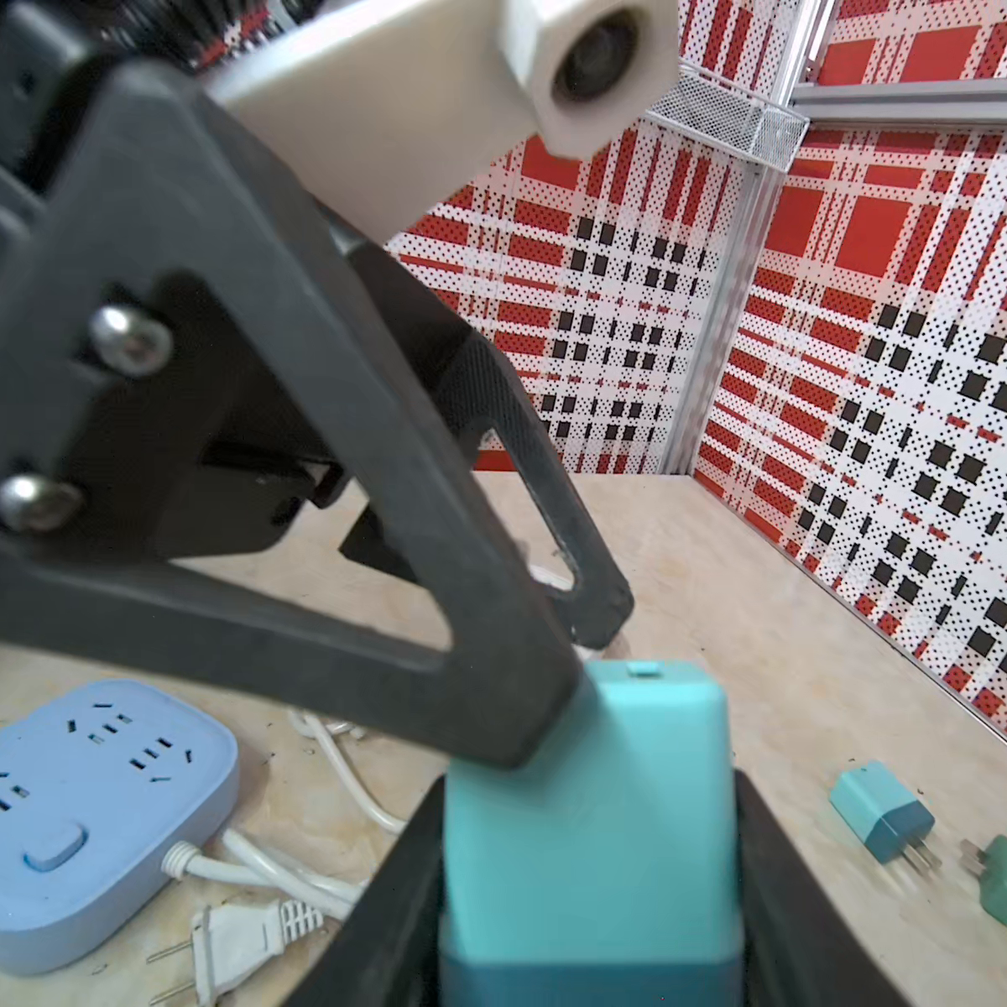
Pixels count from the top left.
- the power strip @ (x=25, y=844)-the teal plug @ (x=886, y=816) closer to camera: the power strip
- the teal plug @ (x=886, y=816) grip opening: 4.3 centimeters
